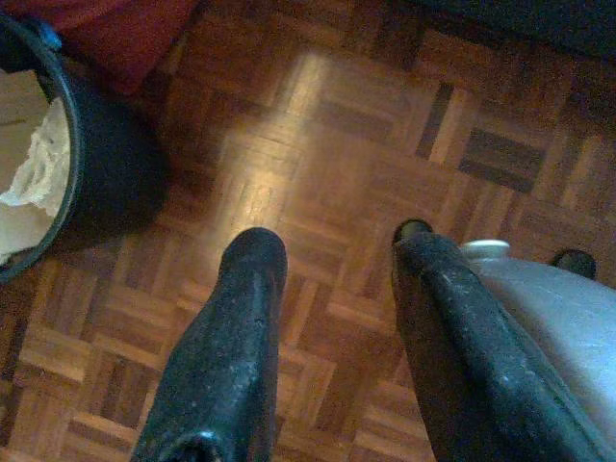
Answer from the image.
i need the depth for the parquet floor seen at (346, 144)
Give it in centimetres. Leave out the unit. -> 64.3
distance camera the spot at pixel (58, 278)
Give it in centimetres. Leave out the unit. -> 70.9
Along the viewing direction, how far away is the spot at pixel (89, 319) in centimetres? Leave out the unit. -> 70.7
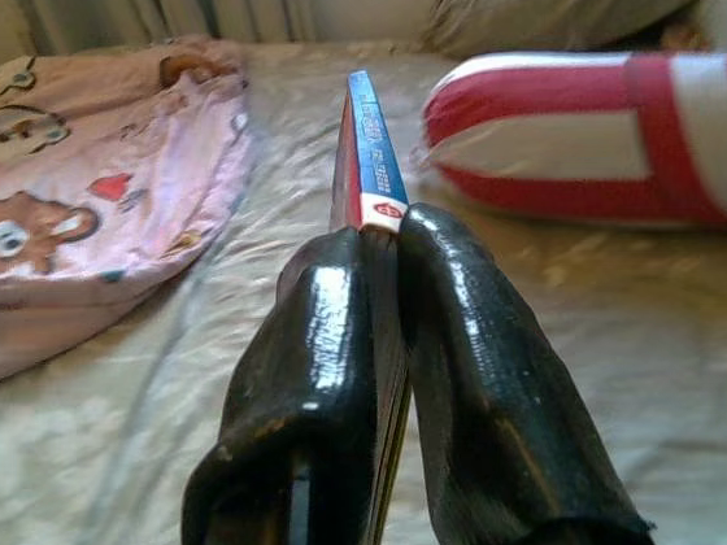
i need the depth for the spot at pixel (57, 197)
Give it in centimetres. Leave out the unit. -> 79.2
distance camera the thin book seen at (364, 162)
Give it in centimetres. Leave out the unit. -> 12.1
Along the viewing direction, how far away is the spot at pixel (123, 87) in centimetres? Leave out the unit. -> 102.7
